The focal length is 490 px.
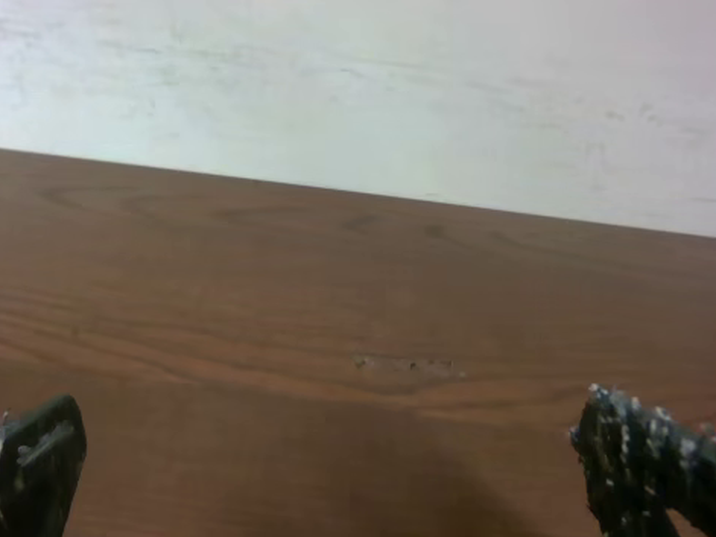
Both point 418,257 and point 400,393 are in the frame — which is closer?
point 400,393

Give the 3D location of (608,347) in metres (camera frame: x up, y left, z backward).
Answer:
(-0.064, -0.202, -0.414)

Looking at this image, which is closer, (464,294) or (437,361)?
(437,361)

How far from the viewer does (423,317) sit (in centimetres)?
41.3

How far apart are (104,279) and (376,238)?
0.263 m

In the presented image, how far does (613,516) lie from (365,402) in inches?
9.81

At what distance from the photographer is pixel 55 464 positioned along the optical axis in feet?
0.271

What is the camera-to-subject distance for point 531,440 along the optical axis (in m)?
0.320

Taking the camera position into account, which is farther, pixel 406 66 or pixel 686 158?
pixel 686 158

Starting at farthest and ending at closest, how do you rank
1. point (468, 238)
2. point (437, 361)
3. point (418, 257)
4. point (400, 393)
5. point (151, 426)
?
1. point (468, 238)
2. point (418, 257)
3. point (437, 361)
4. point (400, 393)
5. point (151, 426)

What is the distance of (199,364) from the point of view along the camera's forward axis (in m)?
0.333

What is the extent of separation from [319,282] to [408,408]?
5.88 inches

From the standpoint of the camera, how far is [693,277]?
53.6 centimetres

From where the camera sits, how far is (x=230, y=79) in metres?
0.525

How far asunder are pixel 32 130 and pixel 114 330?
1.209ft

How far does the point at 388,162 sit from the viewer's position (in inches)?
22.43

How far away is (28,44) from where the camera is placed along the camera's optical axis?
51.1 centimetres

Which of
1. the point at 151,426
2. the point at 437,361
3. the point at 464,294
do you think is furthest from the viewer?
the point at 464,294

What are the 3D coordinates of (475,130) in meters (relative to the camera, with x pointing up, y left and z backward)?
(0.152, -0.127, -0.550)

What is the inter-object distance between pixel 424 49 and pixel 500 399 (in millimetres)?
354

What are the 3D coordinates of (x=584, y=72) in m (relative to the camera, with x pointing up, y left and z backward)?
(0.201, -0.231, -0.518)

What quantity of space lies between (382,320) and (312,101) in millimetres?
270

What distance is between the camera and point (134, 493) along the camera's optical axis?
249 mm
